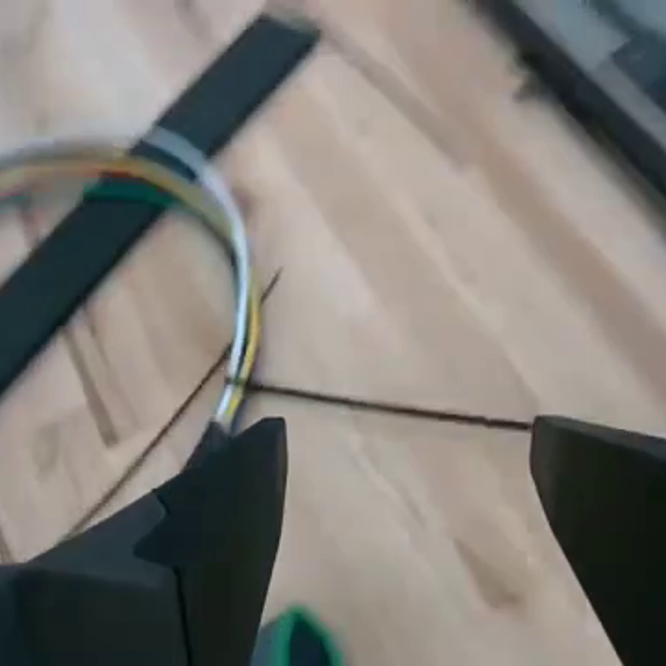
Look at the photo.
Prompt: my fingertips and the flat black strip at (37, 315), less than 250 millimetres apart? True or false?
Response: False

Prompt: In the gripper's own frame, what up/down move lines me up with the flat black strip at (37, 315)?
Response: Down 61 millimetres

